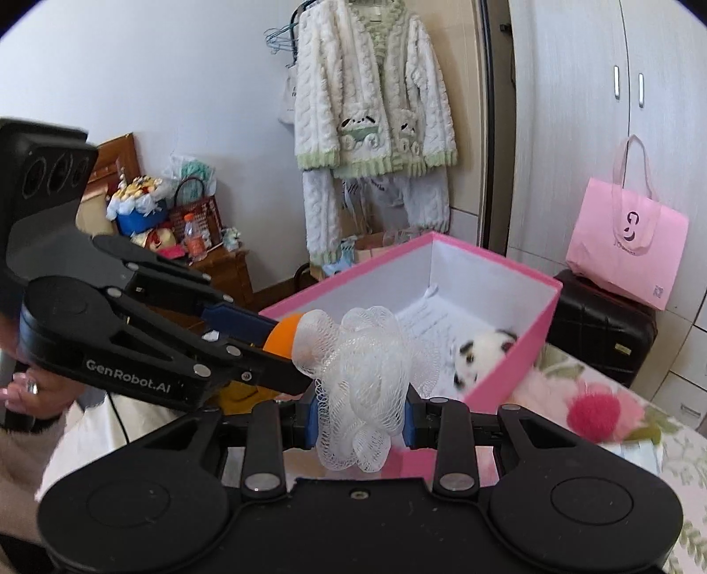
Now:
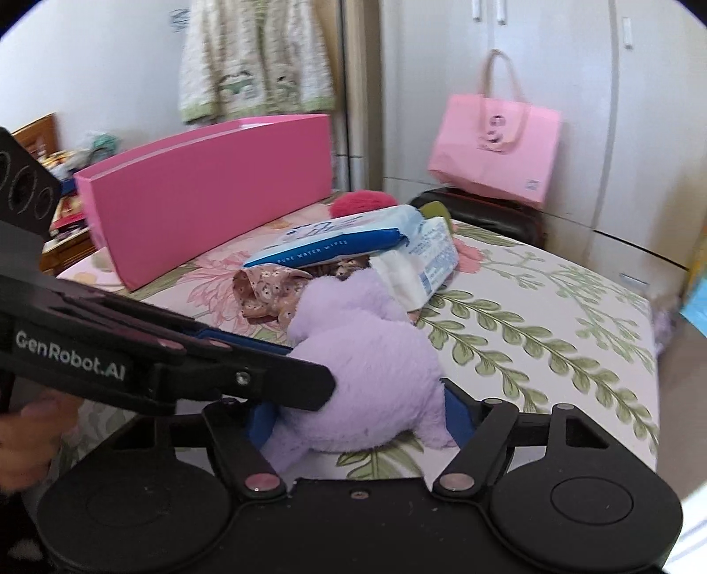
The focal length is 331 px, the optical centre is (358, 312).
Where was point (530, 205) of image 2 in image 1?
[651, 307]
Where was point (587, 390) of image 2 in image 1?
[698, 560]
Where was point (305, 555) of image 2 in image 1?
on the gripper
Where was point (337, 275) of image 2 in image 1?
hidden
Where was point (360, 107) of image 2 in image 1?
[481, 163]
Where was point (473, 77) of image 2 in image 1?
[608, 160]
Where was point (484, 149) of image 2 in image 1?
[618, 247]
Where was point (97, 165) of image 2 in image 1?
[282, 302]
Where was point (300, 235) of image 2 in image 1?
hidden
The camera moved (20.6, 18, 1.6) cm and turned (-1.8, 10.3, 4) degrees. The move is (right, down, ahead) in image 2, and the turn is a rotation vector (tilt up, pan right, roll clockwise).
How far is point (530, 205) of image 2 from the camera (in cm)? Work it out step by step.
Same point in image 1: (651, 307)
Lens distortion: too large to triangulate
Depth ≈ 70.2 cm
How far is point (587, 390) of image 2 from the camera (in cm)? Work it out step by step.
Same point in image 1: (698, 560)
Lens distortion: too large to triangulate
Depth ≈ 15.6 cm
